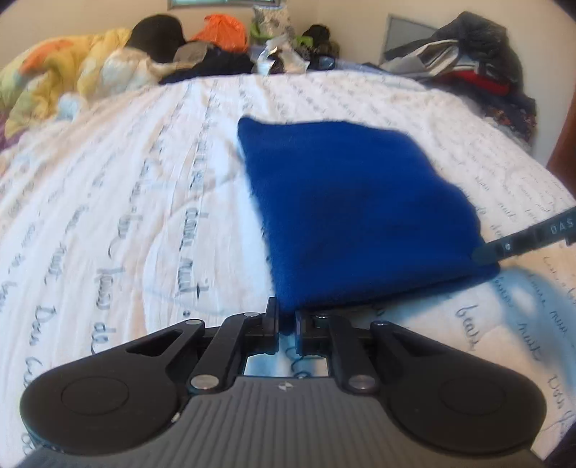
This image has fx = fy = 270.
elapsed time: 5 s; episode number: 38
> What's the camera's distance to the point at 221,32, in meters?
Roughly 1.135 m.
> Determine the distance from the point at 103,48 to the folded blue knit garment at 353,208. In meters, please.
Looks like 0.912 m.
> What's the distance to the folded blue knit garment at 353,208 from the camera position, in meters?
0.201 m.
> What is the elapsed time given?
The elapsed time is 5 s.
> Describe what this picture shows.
A dark blue piece of cloth lies partly folded on a white sheet with a small butterfly-like print, held by black grippers, with more piles of fabric in the background.
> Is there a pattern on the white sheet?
Yes, the white sheet has a small printed pattern.
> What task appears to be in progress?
Folding a piece of clothing.
